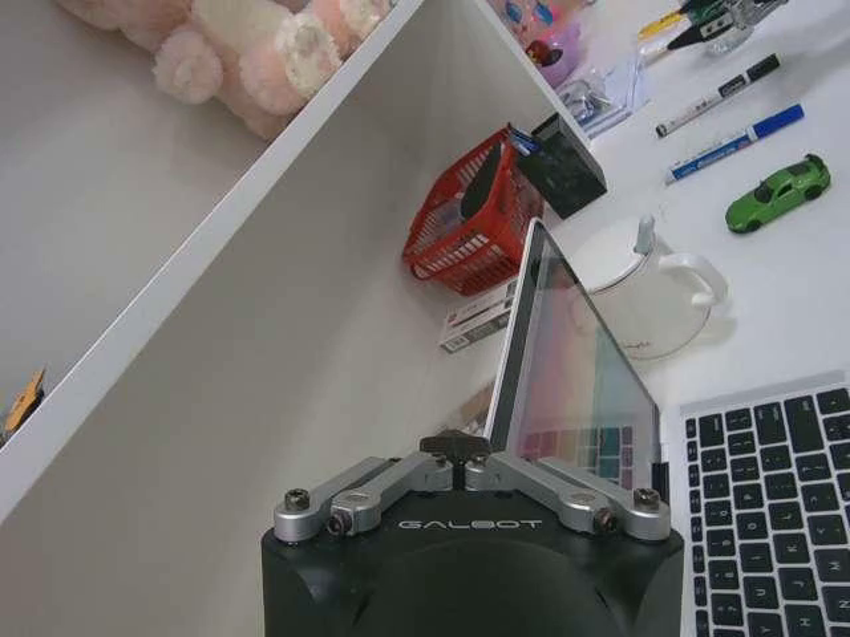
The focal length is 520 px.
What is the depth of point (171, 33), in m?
0.538
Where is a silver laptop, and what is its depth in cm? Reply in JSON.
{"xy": [751, 465], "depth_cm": 33.3}
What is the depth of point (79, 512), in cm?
41.0
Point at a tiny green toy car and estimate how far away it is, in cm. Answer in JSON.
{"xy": [801, 182], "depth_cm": 43.2}
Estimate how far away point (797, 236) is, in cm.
42.9
